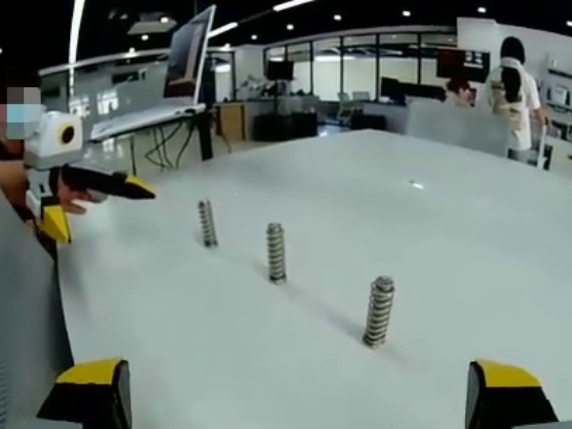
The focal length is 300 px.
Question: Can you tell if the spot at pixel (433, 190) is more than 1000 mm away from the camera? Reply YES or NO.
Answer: NO

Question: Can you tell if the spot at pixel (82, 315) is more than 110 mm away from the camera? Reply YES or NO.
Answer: YES

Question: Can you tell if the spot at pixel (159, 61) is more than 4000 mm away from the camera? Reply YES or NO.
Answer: YES

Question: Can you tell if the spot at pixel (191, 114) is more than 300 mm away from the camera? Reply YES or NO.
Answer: YES

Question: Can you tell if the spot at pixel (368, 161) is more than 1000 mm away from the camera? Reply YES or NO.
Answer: NO

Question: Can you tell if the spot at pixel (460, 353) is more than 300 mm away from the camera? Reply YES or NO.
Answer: NO

